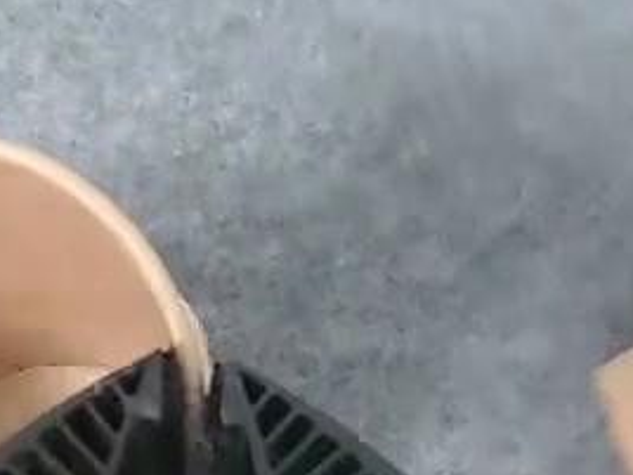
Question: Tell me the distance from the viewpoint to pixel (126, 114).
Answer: About 385mm

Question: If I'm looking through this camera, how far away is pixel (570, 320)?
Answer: About 340mm

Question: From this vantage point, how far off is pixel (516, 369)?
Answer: About 336mm

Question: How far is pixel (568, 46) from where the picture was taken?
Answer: About 373mm

